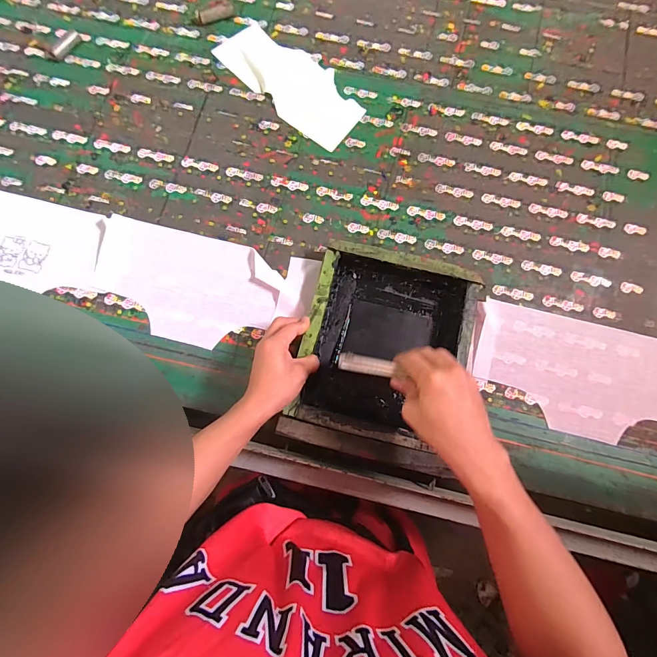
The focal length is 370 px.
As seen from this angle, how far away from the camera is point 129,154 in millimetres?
626

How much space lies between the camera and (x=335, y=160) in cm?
62.0

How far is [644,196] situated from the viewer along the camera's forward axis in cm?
60.6

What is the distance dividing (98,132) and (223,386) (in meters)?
0.50

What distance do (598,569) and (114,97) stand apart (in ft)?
6.07

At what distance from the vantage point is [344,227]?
591 millimetres

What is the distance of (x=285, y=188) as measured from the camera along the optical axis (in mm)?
609

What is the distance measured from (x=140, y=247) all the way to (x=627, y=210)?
78.3 cm

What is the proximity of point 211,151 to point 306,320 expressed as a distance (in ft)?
1.16

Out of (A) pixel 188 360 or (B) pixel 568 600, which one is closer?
(B) pixel 568 600

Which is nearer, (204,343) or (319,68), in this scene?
(204,343)

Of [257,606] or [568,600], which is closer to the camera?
[257,606]

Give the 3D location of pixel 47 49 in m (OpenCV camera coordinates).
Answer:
(-0.516, -0.512, 0.678)

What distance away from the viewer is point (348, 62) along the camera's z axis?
0.67 m

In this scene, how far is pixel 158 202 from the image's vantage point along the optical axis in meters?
0.60

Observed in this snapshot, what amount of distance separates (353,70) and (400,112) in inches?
4.75

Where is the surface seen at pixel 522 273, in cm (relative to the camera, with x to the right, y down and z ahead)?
(30.2, -8.6, 57.7)

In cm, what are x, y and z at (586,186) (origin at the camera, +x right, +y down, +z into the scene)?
(42.7, -23.5, 61.1)

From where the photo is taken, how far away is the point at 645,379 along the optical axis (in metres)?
0.54

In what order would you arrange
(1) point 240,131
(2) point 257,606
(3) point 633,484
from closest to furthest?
(2) point 257,606 < (3) point 633,484 < (1) point 240,131

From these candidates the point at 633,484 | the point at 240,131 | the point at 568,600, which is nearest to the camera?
the point at 568,600

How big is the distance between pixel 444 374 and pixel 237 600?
26.5 cm

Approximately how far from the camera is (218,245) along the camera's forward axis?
58.3 centimetres
